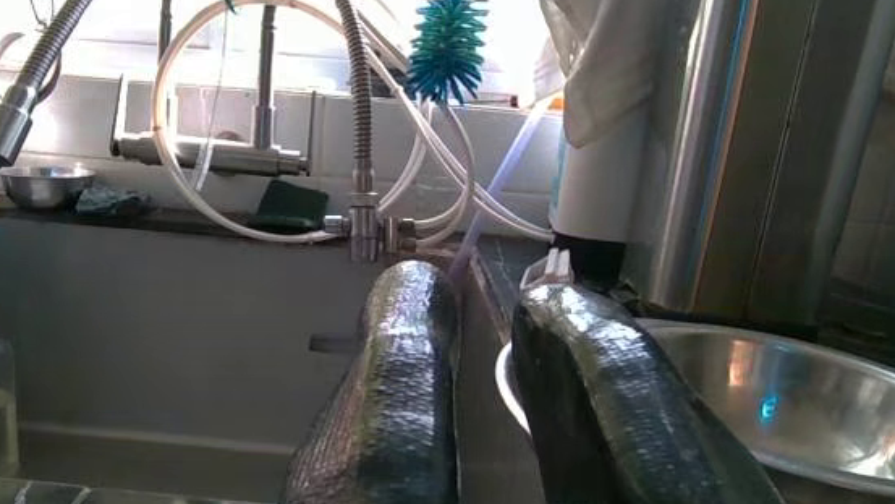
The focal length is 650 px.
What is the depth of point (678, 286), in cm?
40.9
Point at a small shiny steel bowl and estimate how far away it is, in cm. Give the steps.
Location: (31, 187)
Endpoints: (5, 188), (84, 188)
Apparent size = 84 - 5 = 79 px
Real size ≈ 7.1 cm
Depth = focal length · real size / apparent size = 650 · 7.1 / 79 = 58.4 cm
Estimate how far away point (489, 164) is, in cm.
61.5
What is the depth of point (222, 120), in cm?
62.0
